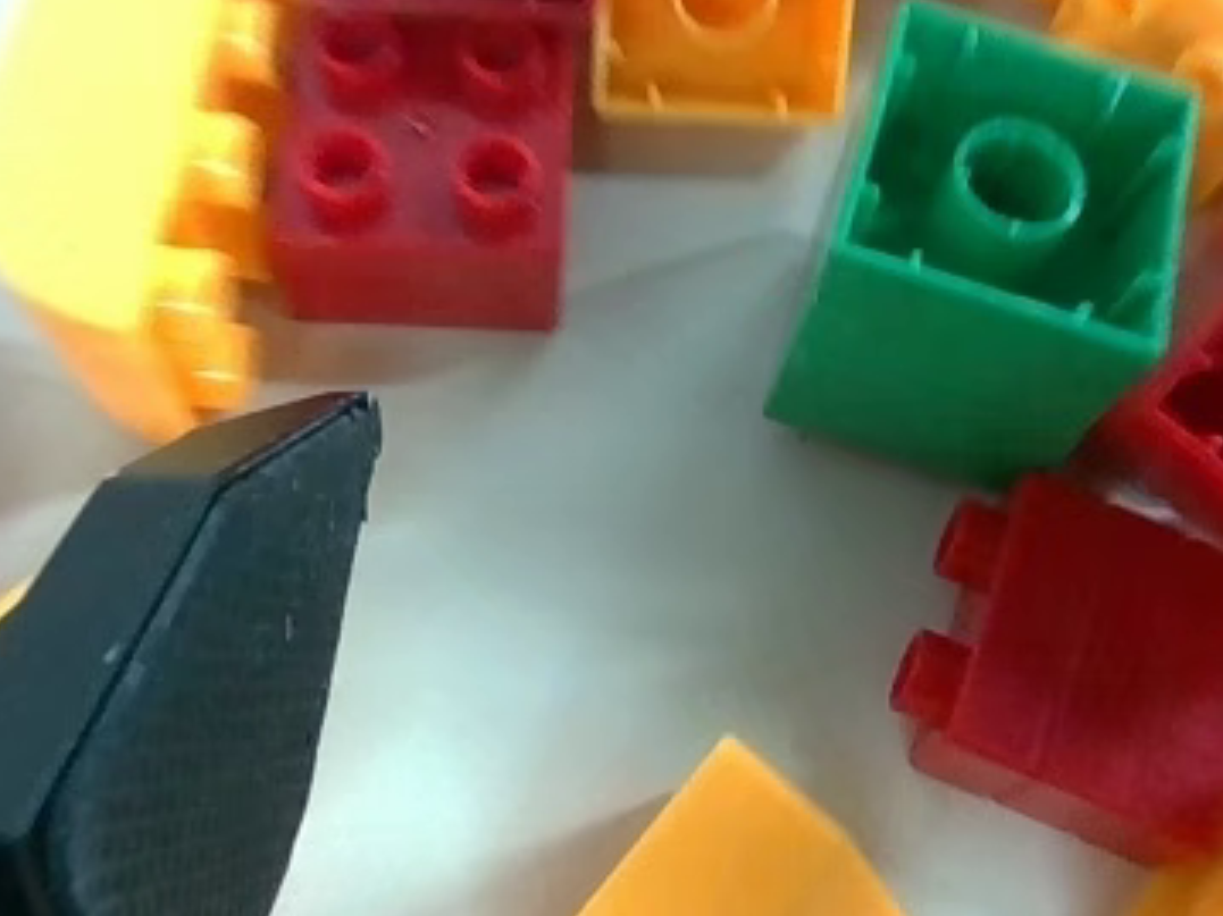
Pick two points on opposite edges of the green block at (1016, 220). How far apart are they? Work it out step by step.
Physical size ≈ 4.4 cm
Endpoints: (935, 466), (1073, 53)
Size in pixels = sqrt((1073 - 935)^2 + (466 - 53)^2) = 435 px
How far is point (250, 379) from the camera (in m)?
0.14
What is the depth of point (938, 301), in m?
0.12
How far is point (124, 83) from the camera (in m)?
0.12
